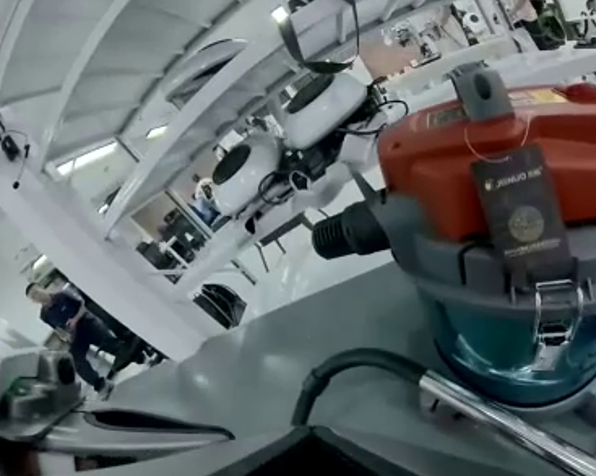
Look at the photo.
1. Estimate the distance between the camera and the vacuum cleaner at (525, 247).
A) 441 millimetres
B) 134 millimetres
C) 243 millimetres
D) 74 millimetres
B
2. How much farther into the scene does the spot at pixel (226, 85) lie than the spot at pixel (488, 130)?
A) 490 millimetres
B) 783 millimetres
A
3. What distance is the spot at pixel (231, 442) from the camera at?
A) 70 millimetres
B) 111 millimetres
B
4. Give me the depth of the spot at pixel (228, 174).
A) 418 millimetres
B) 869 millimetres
B
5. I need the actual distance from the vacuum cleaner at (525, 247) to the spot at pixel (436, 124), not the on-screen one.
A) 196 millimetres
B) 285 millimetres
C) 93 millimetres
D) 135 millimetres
D
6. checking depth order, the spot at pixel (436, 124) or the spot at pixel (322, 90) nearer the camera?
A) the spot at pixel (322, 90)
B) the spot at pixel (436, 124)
B
